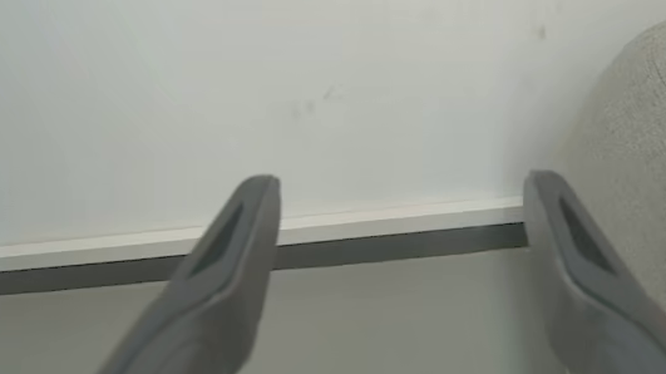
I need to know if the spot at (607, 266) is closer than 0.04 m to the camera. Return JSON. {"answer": false}
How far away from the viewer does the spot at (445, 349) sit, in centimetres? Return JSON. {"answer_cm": 54.5}
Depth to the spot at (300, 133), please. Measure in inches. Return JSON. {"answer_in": 20.7}
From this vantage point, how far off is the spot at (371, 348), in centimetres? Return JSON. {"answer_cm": 56.4}
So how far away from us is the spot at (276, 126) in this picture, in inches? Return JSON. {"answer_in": 20.6}
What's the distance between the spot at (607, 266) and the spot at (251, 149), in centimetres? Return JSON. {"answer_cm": 47.1}
